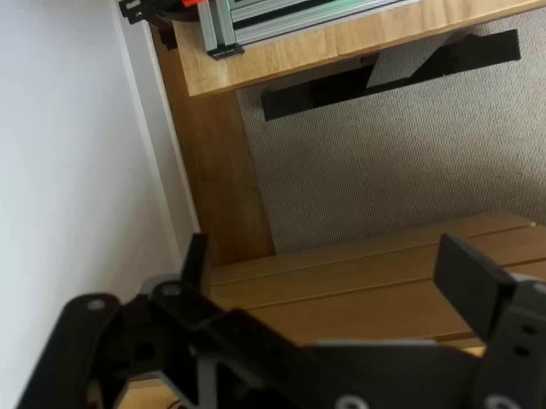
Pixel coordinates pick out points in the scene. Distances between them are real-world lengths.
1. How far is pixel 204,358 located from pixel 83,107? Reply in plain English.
The distance of pixel 204,358 from pixel 83,107 is about 3.0 ft.
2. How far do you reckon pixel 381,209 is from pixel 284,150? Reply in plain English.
Measured in 3D, the distance from pixel 381,209 to pixel 284,150 is 1.1 ft.
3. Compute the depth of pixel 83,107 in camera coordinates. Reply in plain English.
The camera is separated from pixel 83,107 by 2.9 ft.
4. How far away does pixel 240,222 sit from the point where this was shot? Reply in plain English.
The depth of pixel 240,222 is 4.3 ft.
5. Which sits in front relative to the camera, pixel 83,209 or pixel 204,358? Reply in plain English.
Pixel 83,209 and pixel 204,358 differ in depth, and the closer of them is pixel 204,358.
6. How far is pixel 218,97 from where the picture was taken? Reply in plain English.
The camera sees pixel 218,97 at a depth of 4.2 ft.
